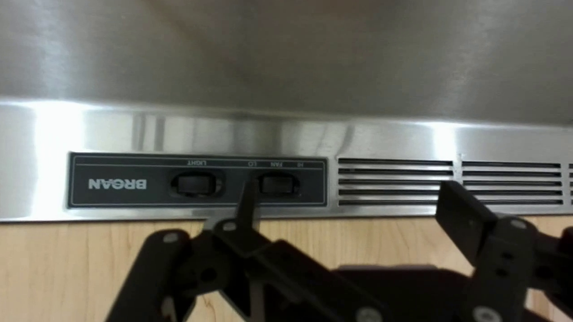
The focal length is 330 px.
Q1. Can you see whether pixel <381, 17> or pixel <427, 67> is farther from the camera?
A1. Pixel <427, 67>, it's more distant.

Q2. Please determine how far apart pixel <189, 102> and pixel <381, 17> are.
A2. They're about 11.0 centimetres apart.

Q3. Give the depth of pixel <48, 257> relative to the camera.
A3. Around 17.3 centimetres.

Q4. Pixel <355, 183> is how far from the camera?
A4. The depth is 20.6 centimetres.

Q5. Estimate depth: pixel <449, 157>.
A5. Estimated at 22.0 centimetres.

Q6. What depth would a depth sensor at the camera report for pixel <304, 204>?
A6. Close to 19.8 centimetres.

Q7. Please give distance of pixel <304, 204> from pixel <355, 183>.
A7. Looks like 3.6 centimetres.

